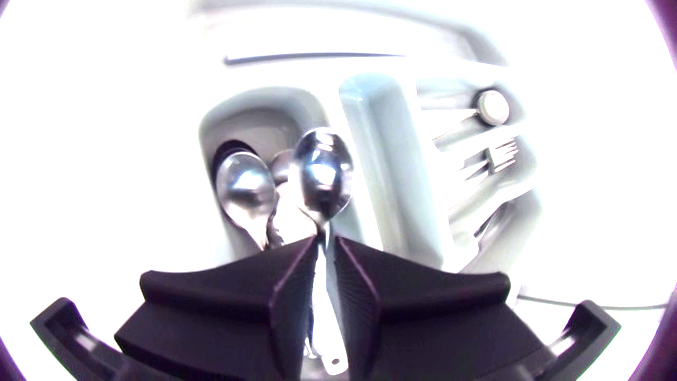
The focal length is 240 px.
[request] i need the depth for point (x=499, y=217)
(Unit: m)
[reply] It's about 0.236m away.
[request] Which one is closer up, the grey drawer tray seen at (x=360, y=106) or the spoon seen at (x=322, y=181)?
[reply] Going with the spoon.
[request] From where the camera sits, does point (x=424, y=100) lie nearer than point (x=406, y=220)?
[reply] No
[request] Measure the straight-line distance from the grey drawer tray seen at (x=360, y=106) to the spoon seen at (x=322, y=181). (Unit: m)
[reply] ~0.072m
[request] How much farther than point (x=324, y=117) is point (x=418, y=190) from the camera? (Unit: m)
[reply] 0.028m more distance.
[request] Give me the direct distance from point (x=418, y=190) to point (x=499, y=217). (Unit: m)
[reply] About 0.190m.
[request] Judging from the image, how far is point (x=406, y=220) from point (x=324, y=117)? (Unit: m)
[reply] Best guess: 0.084m.
